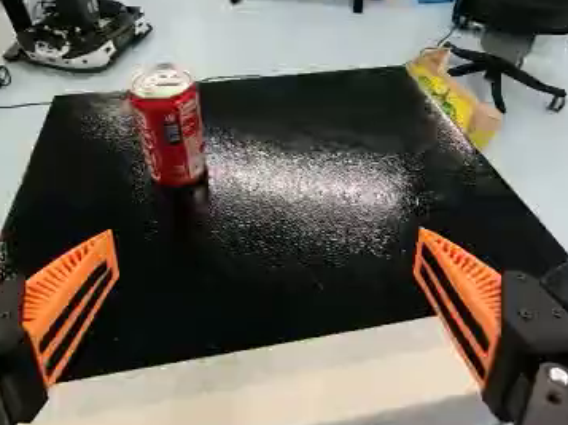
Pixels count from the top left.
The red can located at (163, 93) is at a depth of 0.301 m.
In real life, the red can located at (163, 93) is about 0.110 m long.
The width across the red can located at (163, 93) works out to 0.053 m.
